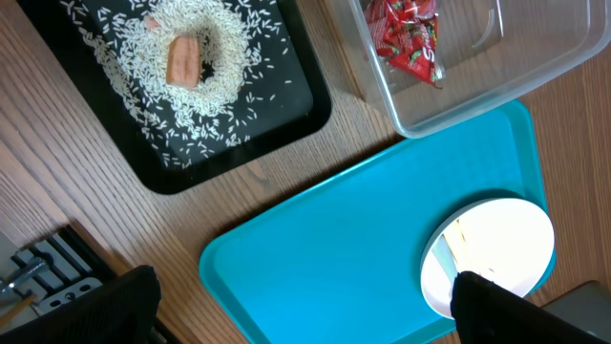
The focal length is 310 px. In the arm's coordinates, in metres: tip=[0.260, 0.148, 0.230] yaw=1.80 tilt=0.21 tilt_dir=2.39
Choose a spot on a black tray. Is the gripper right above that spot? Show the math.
Black tray: pixel (283, 128)
Spot straight below the gripper: (266, 129)
Error right in the image ≈ 0.016 m
Error up in the image ≈ 0.000 m
Image right, in the arm's axes = (cos(yaw), sin(yaw)) = (cos(1.80), sin(1.80)) = (-0.227, 0.974)
Image up, in the arm's axes = (-sin(yaw), cos(yaw)) = (-0.974, -0.227)
Move = error right · image right + error up · image up = 0.016 · (-0.227, 0.974) + 0.000 · (-0.974, -0.227) = (-0.004, 0.016) m
Target = tip + move = (0.260, 0.148) + (-0.004, 0.016) = (0.256, 0.164) m
Length of the move = √((-0.004)² + 0.016²) = 0.016 m
Lined up (within 0.02 m)? 0.016 < 0.02, so yes
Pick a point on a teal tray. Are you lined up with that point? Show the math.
Teal tray: pixel (310, 272)
Spot straight below the gripper: (266, 129)
Error right in the image ≈ 0.048 m
Error up in the image ≈ -0.182 m
Image right, in the arm's axes = (cos(yaw), sin(yaw)) = (cos(1.80), sin(1.80)) = (-0.227, 0.974)
Image up, in the arm's axes = (-sin(yaw), cos(yaw)) = (-0.974, -0.227)
Move = error right · image right + error up · image up = 0.048 · (-0.227, 0.974) + (-0.182) · (-0.974, -0.227) = (0.166, 0.088) m
Target = tip + move = (0.260, 0.148) + (0.166, 0.088) = (0.426, 0.236) m
Length of the move = √(0.166² + 0.088²) = 0.188 m
Lined up (within 0.02 m)? 0.188 ≥ 0.02, so no
